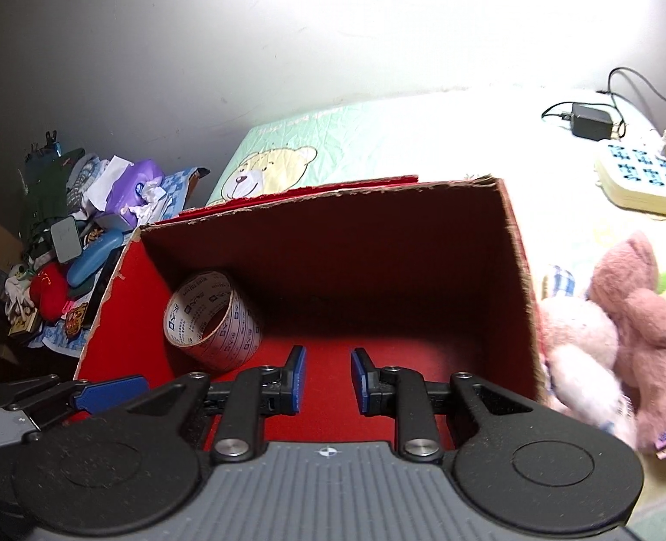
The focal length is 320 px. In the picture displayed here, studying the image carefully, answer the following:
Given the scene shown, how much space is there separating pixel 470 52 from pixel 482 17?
0.07 m

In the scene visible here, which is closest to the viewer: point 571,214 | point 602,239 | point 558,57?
point 602,239

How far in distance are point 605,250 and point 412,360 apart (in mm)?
236

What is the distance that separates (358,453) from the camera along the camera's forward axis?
0.183ft

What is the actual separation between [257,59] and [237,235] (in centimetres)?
42.5

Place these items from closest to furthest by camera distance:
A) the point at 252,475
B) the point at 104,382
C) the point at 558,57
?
the point at 252,475, the point at 104,382, the point at 558,57

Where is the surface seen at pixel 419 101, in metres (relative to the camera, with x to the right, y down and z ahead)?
(0.148, -0.288, 0.484)

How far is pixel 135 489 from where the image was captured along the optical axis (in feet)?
0.12

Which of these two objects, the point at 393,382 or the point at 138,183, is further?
the point at 138,183

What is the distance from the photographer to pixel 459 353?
244 mm

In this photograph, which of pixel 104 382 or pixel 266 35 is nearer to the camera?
pixel 104 382

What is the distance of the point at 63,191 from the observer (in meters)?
0.48

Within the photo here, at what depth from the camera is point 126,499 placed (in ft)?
0.11

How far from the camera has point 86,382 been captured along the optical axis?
0.472 feet

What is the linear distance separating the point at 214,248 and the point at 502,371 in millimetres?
239

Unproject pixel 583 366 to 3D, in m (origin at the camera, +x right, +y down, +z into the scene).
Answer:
(0.105, 0.040, 0.101)

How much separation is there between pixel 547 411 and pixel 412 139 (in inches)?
16.98

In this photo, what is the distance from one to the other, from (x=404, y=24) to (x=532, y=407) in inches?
21.47

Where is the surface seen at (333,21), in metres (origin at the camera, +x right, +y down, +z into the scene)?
(0.001, -0.403, 0.409)

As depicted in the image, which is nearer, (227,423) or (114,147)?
(227,423)

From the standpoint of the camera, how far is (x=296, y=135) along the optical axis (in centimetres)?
51.9

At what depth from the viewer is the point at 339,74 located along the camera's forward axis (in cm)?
49.2

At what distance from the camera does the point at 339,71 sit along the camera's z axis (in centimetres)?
48.8
